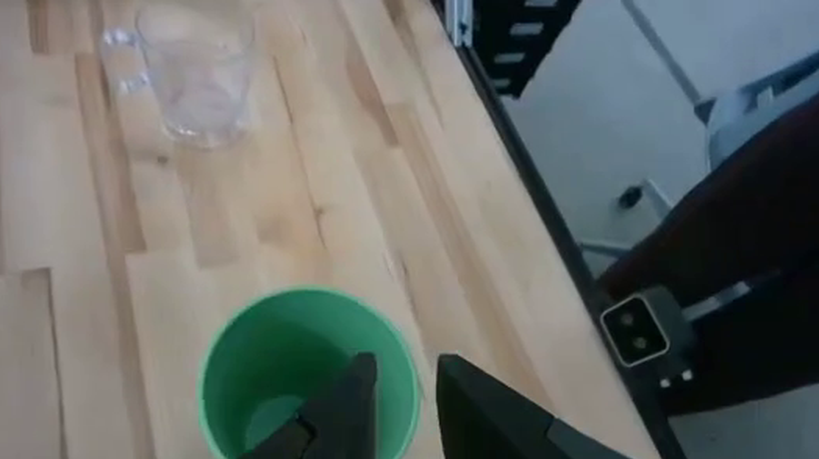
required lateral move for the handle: left
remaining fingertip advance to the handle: 36.8 cm
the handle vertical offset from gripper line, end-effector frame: 10.9 cm up
